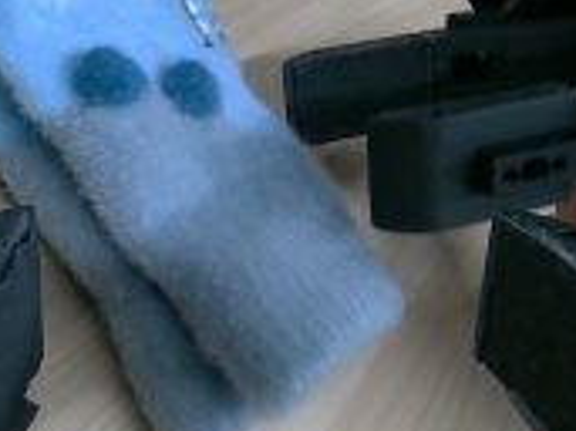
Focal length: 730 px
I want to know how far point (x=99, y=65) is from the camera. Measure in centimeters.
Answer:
12.3 cm
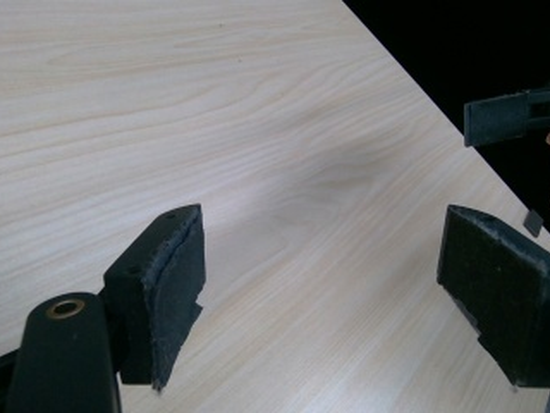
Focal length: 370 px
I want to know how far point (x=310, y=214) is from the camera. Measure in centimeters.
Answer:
28.7 cm
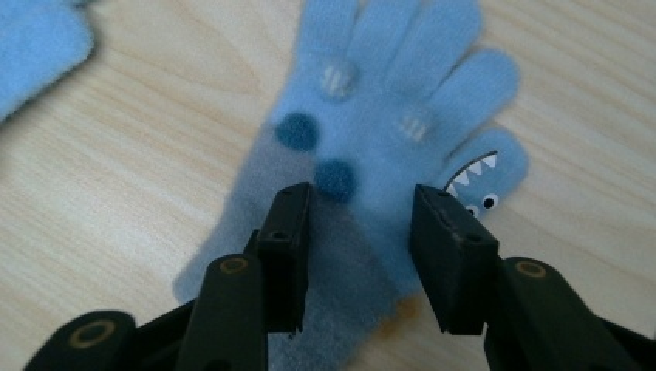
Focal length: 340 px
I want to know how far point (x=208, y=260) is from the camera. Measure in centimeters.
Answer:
11.6 cm
